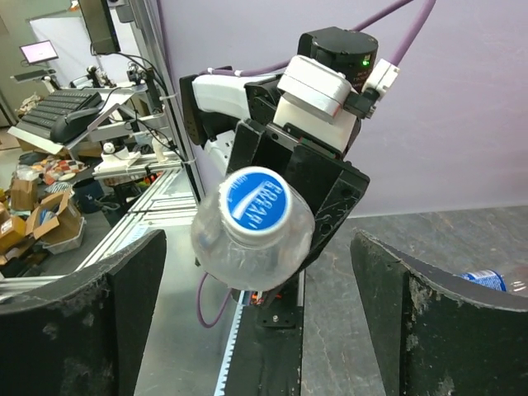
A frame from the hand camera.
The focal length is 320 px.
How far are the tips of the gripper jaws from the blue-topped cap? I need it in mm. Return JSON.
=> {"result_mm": 27}
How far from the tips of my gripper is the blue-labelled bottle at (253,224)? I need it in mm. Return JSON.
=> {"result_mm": 22}
